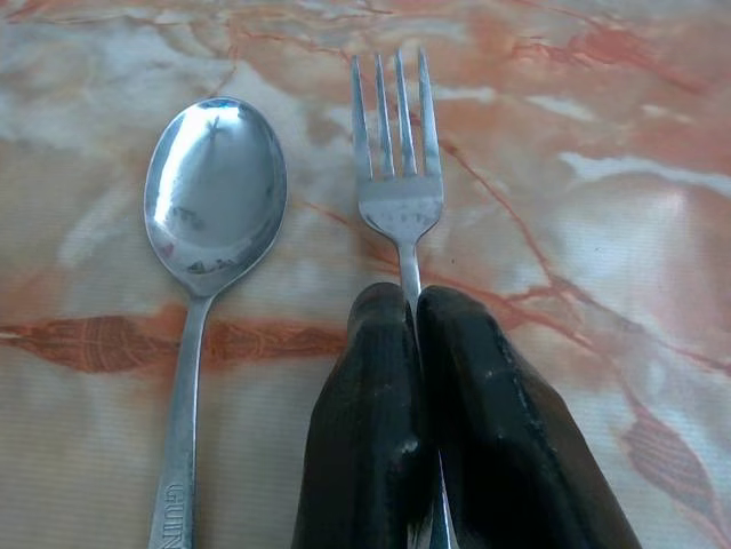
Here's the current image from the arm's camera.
Are the camera and the point at [452, 143] more than 10 centimeters apart?
yep

Give a pixel on the fork, and its distance along the optical axis in centimeters.
[398, 184], 12 centimeters

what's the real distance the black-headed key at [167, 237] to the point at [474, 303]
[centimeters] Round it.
no black-headed key in this image

